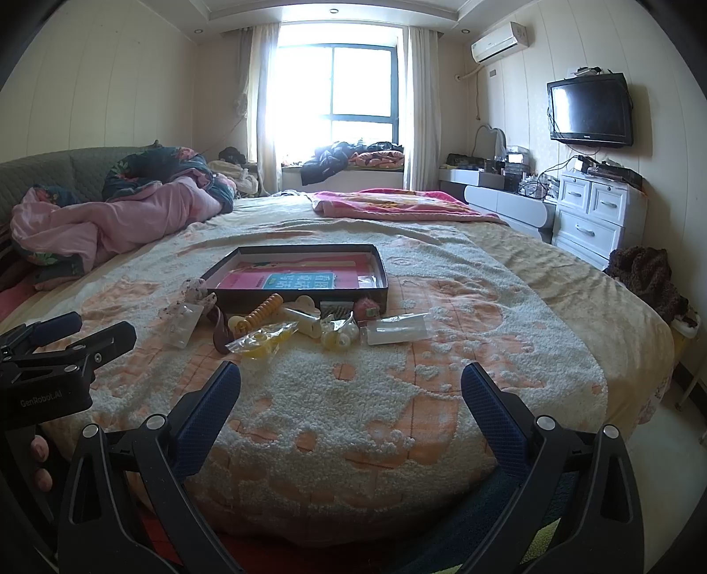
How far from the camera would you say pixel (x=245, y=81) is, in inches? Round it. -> I'd estimate 86 inches.
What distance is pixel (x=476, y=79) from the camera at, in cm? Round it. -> About 223 centimetres from the camera.
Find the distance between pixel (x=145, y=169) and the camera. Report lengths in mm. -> Estimated at 1042 millimetres.
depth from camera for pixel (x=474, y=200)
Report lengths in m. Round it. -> Pixel (x=474, y=200) sits about 2.19 metres away.
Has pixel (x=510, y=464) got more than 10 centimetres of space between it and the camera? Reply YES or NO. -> NO.
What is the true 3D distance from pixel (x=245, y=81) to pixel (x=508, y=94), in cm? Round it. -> The distance is about 277 centimetres.
